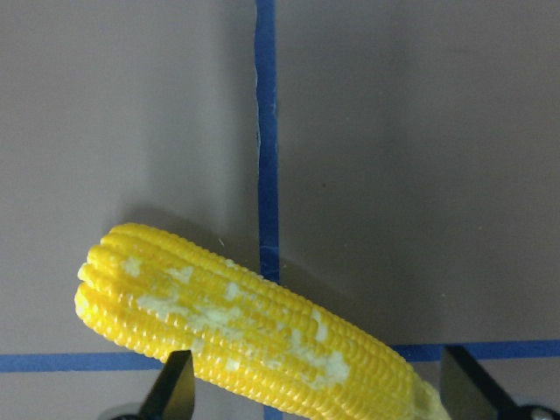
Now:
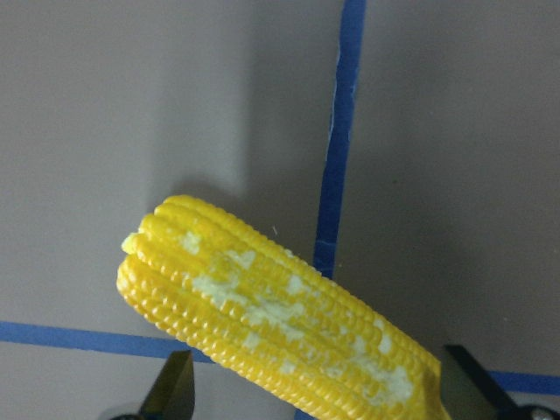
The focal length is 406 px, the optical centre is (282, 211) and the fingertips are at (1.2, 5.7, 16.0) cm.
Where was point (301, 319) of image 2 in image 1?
[238, 321]
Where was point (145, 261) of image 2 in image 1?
[94, 287]
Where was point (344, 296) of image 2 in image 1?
[282, 295]
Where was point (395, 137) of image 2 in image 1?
[318, 145]
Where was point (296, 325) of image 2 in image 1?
[235, 326]
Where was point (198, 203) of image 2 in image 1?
[140, 229]
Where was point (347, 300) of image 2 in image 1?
[285, 298]
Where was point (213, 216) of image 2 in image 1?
[153, 239]
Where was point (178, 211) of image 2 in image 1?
[120, 239]
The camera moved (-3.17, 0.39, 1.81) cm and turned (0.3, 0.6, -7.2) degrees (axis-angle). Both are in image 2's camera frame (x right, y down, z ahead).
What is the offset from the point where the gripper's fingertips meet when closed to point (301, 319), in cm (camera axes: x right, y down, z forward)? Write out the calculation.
In image 1: (238, 321)
Lens distortion: small
Without the rotation = (238, 321) rotated by (-0.3, -0.6, 7.2) degrees = (220, 317)
Disparity in x = 220 - 301 = -81 px
Pixels from centre = 220 - 282 = -62 px
Depth = (focal length * move right - pixels from centre * move ahead) / disparity = (406 * (-3.17) - (-62) * 1.81) / (-81) = (-1287.02 - (-112.22)) / (-81) = -1174.8 / (-81) = 14.5 cm
Right of the camera = (x - centre x) * depth / focal length = (301 - 282) * 14.5 / 406 = 0.7 cm
Down from the camera = (y - centre y) * depth / focal length = (319 - 211) * 14.5 / 406 = 3.9 cm
Offset = (right, down, depth) - fingertips = (0.7, 3.9, 14.5) - (1.2, 5.7, 16.0) = (-0.5, -1.8, -1.5) cm
If I closed now, would that point be between the fingertips? no
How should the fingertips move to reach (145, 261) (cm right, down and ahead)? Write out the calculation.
In image 1: (94, 287)
Lens distortion: small
Without the rotation = (94, 287) rotated by (-0.3, -0.6, 7.2) degrees = (80, 265)
Disparity in x = 80 - 145 = -65 px
Pixels from centre = 80 - 282 = -202 px
Depth = (focal length * move right - pixels from centre * move ahead) / disparity = (406 * (-3.17) - (-202) * 1.81) / (-65) = (-1287.02 - (-365.62)) / (-65) = -921.4 / (-65) = 14.2 cm
Right of the camera = (x - centre x) * depth / focal length = (145 - 282) * 14.2 / 406 = -4.8 cm
Down from the camera = (y - centre y) * depth / focal length = (261 - 211) * 14.2 / 406 = 1.7 cm
Offset = (right, down, depth) - fingertips = (-4.8, 1.7, 14.2) - (1.2, 5.7, 16.0) = (-6.0, -4.0, -1.8) cm
If I closed now, would that point be between the fingertips? no
